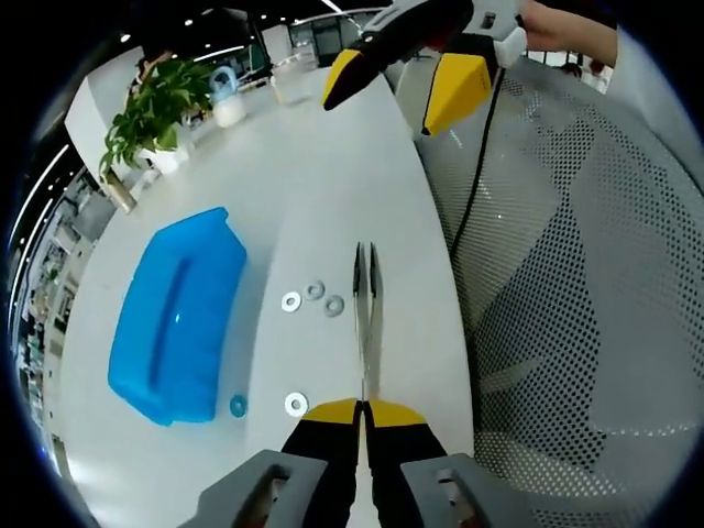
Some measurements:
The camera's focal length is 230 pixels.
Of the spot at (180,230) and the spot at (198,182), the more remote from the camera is the spot at (198,182).
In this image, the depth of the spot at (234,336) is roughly 16.2 centimetres.
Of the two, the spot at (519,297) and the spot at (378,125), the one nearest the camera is the spot at (519,297).
